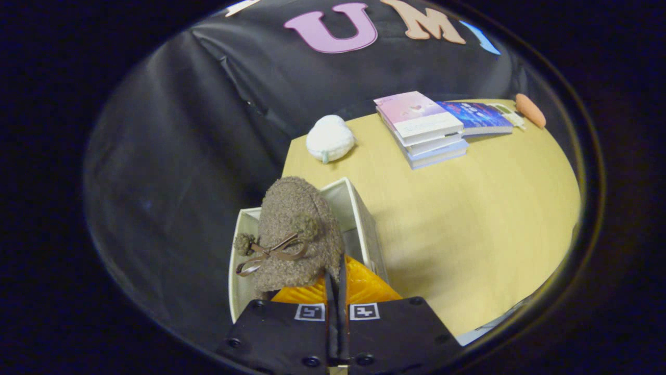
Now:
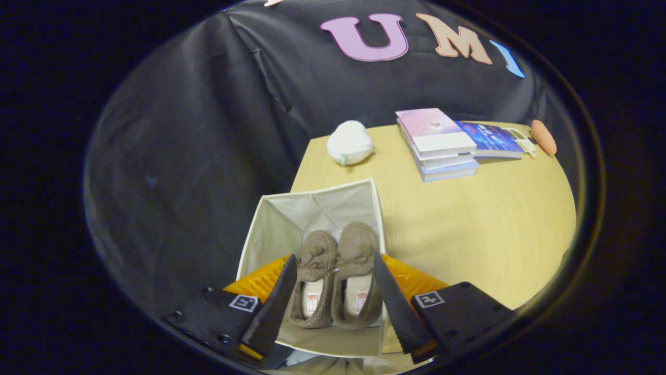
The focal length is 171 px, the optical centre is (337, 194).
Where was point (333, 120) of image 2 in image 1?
[311, 117]
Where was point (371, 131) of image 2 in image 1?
[351, 123]
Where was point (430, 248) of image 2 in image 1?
[429, 239]
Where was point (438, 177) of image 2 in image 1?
[427, 162]
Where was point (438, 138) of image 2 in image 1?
[421, 122]
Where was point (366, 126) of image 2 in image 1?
[345, 118]
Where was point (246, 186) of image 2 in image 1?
[231, 197]
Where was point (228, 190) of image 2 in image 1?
[215, 203]
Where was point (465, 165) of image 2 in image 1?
[455, 146]
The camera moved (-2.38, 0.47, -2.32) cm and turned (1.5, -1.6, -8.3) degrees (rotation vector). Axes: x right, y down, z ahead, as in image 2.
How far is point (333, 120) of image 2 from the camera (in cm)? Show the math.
Same point in image 1: (311, 117)
Lens distortion: too large to triangulate
Depth ≈ 77.5 cm
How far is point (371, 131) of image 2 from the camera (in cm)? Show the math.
Same point in image 1: (351, 123)
Lens distortion: too large to triangulate
Depth ≈ 68.2 cm
